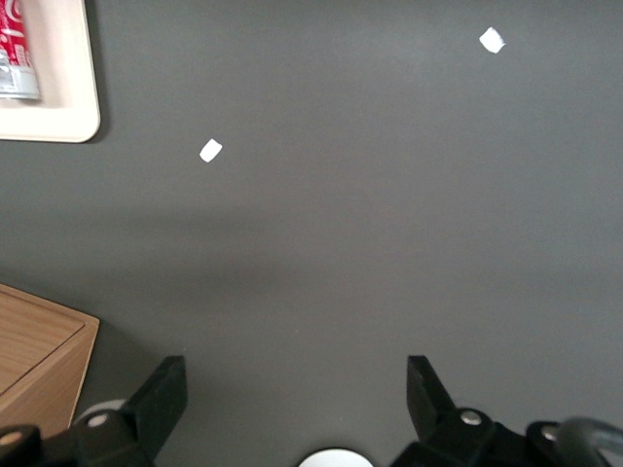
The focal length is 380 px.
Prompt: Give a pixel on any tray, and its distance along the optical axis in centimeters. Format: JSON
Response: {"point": [69, 122], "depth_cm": 48.1}

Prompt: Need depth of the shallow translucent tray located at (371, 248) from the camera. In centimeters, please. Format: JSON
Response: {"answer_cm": null}

